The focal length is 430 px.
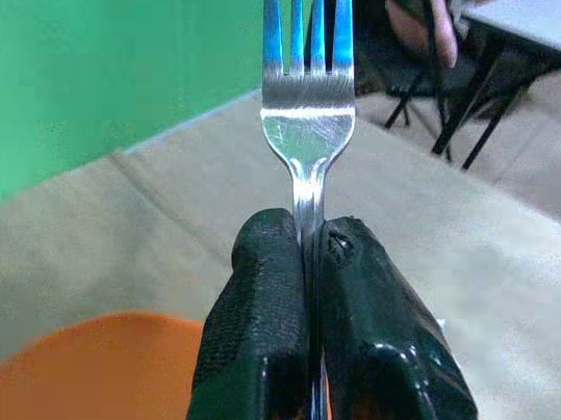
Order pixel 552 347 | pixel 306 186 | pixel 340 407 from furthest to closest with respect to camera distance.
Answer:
pixel 552 347 > pixel 306 186 > pixel 340 407

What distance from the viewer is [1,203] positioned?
0.274m

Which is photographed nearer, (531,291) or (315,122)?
(315,122)

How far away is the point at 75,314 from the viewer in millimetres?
233

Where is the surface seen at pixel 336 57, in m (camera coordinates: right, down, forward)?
(0.015, -0.041, 0.113)

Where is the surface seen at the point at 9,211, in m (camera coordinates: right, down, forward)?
(-0.179, 0.001, 0.275)

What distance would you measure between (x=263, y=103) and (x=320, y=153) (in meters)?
0.021

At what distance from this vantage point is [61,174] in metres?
0.292

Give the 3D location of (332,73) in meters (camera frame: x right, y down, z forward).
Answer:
(0.014, -0.036, 0.113)

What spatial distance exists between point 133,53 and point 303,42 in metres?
0.209

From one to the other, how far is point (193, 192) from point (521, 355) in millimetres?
234

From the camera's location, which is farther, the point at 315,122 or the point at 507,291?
the point at 507,291

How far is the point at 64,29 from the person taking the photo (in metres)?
0.241

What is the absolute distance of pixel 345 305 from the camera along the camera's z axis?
0.064m

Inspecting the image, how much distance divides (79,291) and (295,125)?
193 mm

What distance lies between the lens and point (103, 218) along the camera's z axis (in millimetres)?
282

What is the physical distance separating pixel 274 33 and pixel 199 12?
0.725 feet

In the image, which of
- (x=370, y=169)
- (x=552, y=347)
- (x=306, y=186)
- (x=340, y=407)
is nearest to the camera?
(x=340, y=407)

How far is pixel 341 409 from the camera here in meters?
0.064

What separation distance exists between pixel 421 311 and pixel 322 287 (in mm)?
18

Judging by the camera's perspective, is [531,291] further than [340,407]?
Yes

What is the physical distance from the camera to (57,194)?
29.1cm

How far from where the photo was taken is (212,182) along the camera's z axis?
0.318 m
